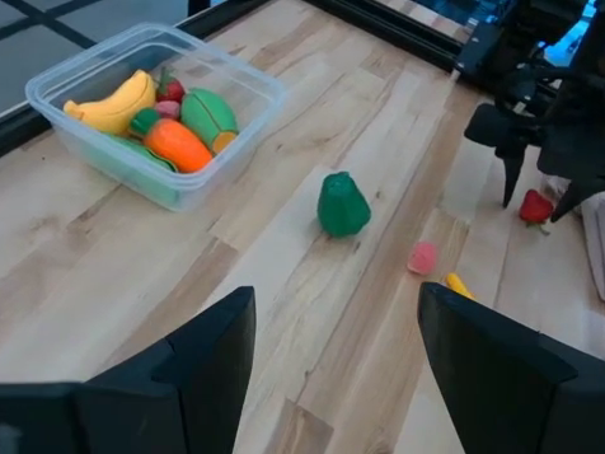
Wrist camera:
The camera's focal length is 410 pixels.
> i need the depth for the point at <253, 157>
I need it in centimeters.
Somewhere near 43.3 cm.
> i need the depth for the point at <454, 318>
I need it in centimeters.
Somewhere near 8.5 cm.
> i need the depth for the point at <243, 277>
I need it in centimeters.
Somewhere near 34.5 cm.
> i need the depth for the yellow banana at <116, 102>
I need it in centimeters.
Somewhere near 38.1 cm.
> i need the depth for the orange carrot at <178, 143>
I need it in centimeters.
Somewhere near 37.0 cm.
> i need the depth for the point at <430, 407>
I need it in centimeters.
Somewhere near 31.6 cm.
